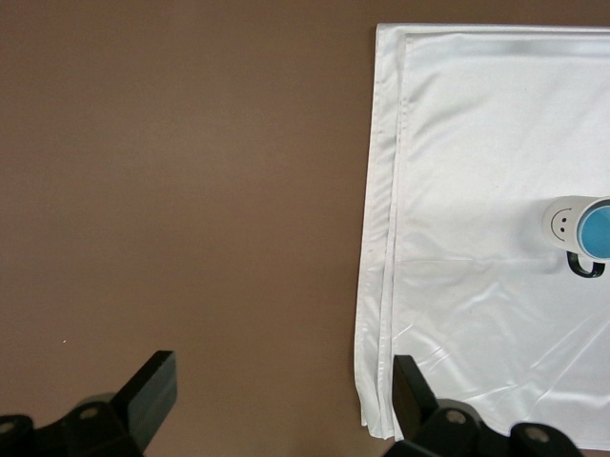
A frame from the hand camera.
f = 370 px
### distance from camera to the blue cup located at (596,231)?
It's 20.2 in away.

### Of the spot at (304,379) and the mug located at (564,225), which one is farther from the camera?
My answer is the spot at (304,379).

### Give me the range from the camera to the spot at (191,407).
That's 26.4 in.

